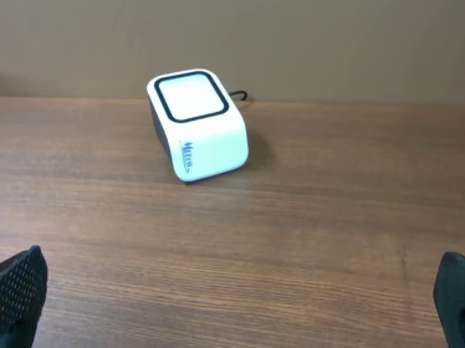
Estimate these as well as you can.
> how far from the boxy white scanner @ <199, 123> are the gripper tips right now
About 13.8 in
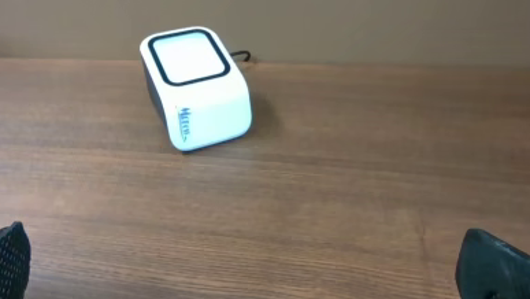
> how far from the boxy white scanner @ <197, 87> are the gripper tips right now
About 13.8 in
